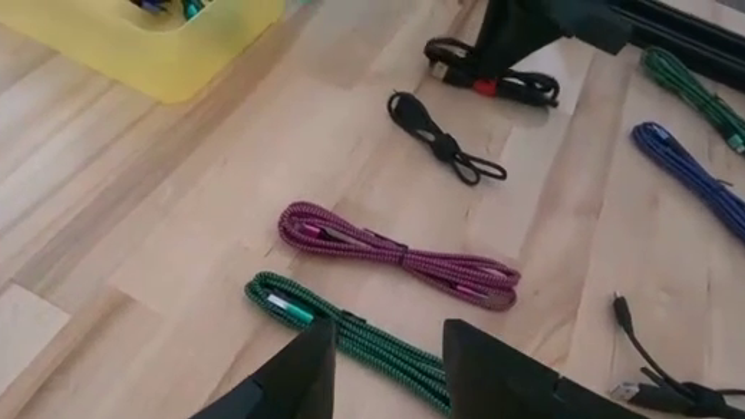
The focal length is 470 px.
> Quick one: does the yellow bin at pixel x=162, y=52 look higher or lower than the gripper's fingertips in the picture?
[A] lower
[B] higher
B
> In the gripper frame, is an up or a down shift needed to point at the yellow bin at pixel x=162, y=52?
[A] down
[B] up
B
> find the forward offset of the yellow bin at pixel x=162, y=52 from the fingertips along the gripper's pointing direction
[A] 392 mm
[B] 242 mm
B
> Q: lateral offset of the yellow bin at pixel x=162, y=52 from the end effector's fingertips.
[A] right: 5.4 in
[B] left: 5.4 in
B
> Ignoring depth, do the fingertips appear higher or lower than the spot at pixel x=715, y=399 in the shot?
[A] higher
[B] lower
A
